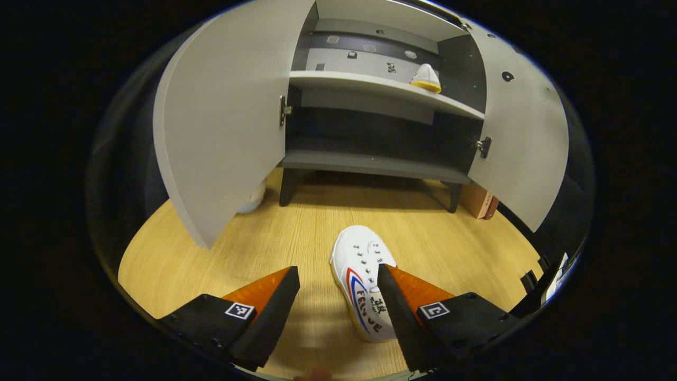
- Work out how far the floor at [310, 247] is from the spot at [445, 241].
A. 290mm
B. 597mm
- A
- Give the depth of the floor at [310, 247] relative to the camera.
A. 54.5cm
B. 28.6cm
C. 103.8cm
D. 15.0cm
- B
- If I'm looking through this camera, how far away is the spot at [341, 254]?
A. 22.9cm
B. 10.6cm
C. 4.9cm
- A
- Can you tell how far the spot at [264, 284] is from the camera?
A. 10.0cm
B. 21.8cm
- A
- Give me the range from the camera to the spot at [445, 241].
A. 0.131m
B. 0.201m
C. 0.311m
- C
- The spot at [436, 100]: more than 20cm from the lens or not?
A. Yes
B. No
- A
